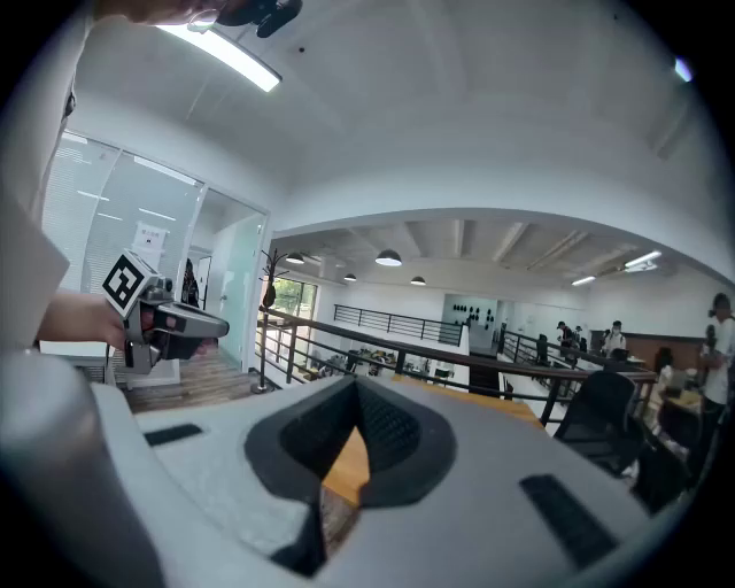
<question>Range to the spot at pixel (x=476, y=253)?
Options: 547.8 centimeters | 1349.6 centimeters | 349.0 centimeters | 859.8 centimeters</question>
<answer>547.8 centimeters</answer>
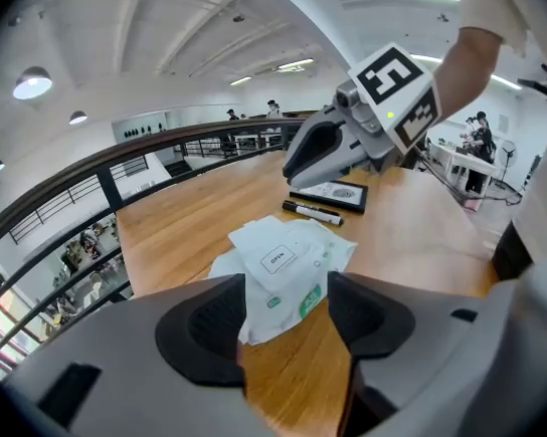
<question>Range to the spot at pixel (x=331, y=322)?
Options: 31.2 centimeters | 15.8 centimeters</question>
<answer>15.8 centimeters</answer>
